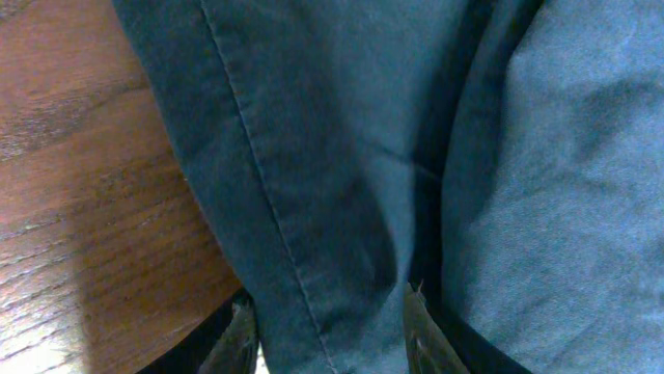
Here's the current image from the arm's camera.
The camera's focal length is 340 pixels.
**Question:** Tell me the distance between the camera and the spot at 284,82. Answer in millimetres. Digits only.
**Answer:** 93

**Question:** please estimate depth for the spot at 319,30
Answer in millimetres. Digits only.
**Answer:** 96

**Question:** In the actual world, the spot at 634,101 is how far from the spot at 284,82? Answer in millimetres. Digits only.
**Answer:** 96

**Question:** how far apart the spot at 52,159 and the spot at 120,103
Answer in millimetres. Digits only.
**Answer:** 20

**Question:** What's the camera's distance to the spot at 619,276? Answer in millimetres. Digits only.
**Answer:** 88

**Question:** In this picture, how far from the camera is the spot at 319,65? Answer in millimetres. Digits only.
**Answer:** 97

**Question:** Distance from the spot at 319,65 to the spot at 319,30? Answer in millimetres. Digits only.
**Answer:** 10

